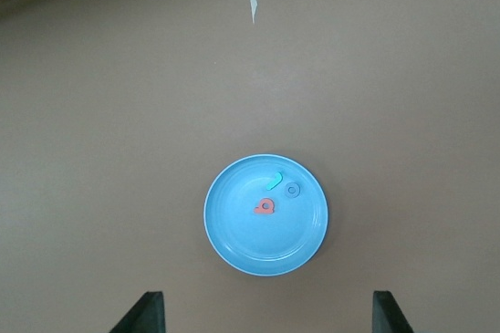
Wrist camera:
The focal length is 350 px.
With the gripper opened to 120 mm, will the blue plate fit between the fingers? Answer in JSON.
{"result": false}
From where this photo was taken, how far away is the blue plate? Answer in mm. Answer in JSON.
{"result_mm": 575}
